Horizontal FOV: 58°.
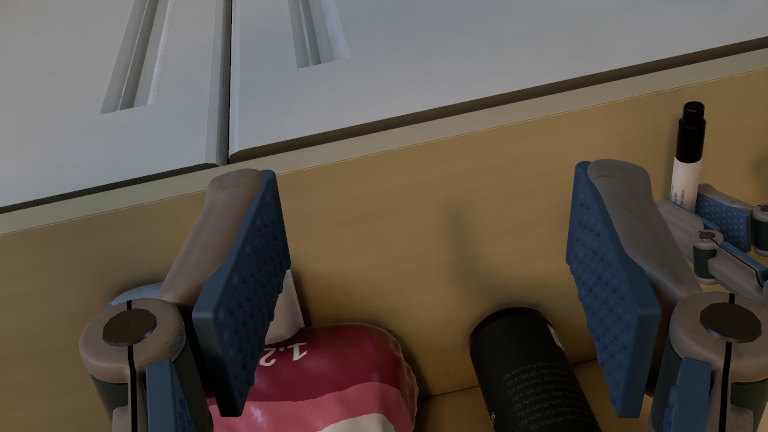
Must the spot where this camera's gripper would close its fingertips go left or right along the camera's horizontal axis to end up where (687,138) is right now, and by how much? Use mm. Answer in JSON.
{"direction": "right", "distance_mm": 151}

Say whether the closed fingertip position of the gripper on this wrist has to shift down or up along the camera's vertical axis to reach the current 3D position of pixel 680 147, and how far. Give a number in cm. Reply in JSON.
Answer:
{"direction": "up", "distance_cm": 4.3}

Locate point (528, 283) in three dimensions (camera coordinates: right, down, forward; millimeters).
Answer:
(101, 47, 486)

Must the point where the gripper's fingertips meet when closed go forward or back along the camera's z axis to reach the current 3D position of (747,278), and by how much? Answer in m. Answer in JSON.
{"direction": "forward", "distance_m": 0.195}

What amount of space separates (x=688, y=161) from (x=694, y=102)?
0.106ft

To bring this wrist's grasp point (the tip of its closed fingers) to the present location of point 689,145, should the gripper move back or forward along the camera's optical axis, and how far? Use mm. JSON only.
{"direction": "forward", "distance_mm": 230}

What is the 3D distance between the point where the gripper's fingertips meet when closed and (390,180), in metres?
0.28

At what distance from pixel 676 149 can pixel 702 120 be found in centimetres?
2.2

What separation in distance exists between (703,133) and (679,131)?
0.01m

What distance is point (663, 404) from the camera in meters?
0.10

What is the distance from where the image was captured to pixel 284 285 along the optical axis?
16.75 inches

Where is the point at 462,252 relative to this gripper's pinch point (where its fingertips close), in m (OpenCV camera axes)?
(0.044, 0.018, 0.321)

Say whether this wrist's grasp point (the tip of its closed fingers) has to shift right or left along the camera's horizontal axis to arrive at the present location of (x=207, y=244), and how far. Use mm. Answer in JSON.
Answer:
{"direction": "left", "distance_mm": 38}

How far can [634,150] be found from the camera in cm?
42.6

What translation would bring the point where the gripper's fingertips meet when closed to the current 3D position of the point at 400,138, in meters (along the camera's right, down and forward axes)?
(0.002, -0.051, 0.267)

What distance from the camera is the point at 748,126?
429 millimetres

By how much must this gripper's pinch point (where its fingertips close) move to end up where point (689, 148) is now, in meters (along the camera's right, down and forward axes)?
(0.154, -0.042, 0.231)

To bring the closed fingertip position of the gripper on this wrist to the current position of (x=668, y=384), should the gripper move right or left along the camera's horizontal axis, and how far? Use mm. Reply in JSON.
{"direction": "right", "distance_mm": 33}

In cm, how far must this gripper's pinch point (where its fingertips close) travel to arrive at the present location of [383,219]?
29.3

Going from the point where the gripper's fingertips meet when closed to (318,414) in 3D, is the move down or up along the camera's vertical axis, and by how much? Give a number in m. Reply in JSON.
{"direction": "down", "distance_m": 0.113}
